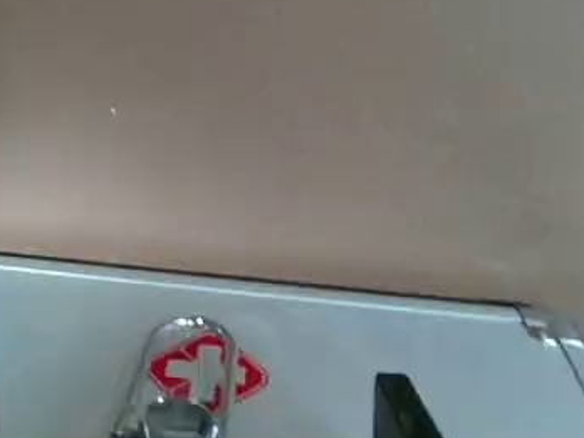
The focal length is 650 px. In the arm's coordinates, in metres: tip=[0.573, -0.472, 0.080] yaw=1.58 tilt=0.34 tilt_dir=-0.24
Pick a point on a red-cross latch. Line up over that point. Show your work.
Red-cross latch: at (187, 381)
Going straight down, the gripper lands at: (186, 383)
Error right in the image ≈ -0.004 m
Error up in the image ≈ -0.021 m
Image right, in the arm's axes = (cos(yaw), sin(yaw)) = (cos(1.58), sin(1.58)) = (-0.009, 1.000)
Image up, in the arm's axes = (-sin(yaw), cos(yaw)) = (-1.000, -0.009)
Move = error right · image right + error up · image up = -0.004 · (-0.009, 1.000) + (-0.021) · (-1.000, -0.009) = (0.021, -0.004) m
Target = tip + move = (0.573, -0.472) + (0.021, -0.004) = (0.594, -0.476) m
Distance to move = √(0.021² + (-0.004)²) = 0.021 m
Lined up to begin with (within 0.02 m)? 0.021 ≥ 0.02, so no
